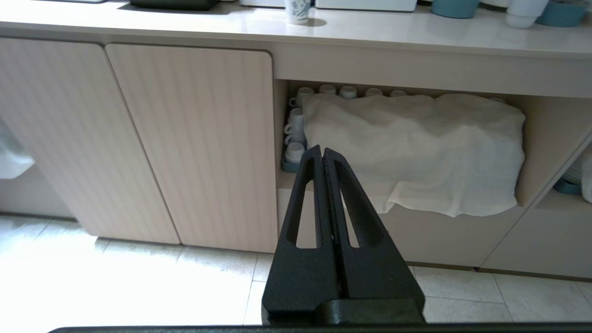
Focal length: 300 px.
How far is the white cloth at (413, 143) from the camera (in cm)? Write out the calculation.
Actual size ≈ 38.3 cm
Endpoints: (413, 95), (413, 209)
Apparent size = 209 - 95 = 114 px
Distance = focal length * actual size / apparent size = 300 * 38.3 / 114 = 100.8 cm
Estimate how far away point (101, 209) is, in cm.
113.8
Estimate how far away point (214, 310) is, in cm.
108.4
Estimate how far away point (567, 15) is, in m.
0.745
